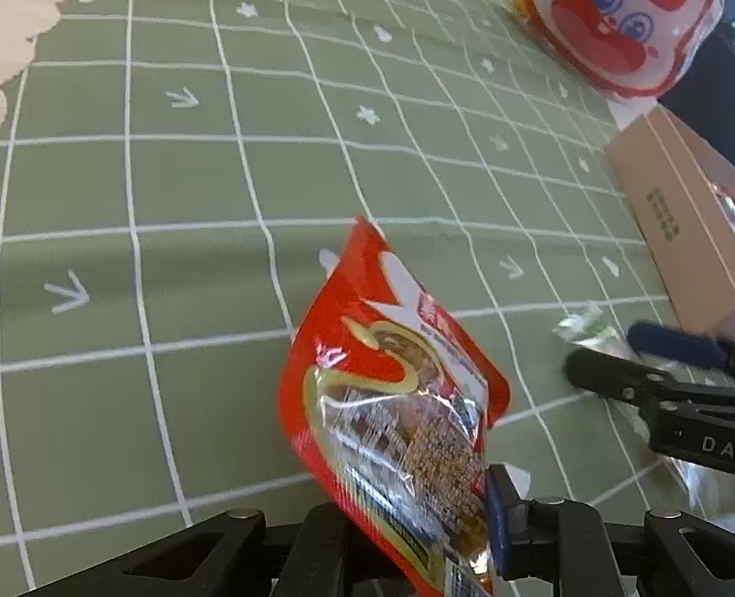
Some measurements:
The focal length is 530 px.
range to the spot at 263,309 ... 18 cm
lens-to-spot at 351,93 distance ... 28 cm
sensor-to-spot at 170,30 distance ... 24 cm
